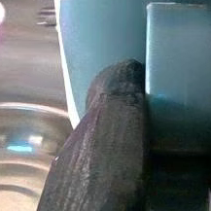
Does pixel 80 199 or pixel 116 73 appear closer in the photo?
pixel 80 199

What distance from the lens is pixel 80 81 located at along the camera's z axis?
119mm

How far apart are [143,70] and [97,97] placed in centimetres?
1.8

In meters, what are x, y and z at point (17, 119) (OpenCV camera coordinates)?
(-0.051, 0.007, 0.243)

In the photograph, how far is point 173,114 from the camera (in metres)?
0.071

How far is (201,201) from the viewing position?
0.270ft

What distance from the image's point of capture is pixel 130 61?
9.3 cm

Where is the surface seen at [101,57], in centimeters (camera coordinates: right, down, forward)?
(-0.1, -1.3, 10.5)

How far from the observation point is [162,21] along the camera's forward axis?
3.15 inches

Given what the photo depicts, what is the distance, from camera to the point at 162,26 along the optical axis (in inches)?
3.12

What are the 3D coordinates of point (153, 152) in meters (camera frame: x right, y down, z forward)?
(0.009, 0.008, 0.074)

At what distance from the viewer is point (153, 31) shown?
0.259 feet

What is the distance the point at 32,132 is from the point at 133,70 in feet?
0.528

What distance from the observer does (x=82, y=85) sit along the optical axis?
11.9 centimetres

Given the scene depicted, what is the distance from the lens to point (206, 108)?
0.070 metres

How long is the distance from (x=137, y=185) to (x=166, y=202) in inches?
1.07

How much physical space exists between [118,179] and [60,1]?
0.213ft

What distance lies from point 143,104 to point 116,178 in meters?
0.017
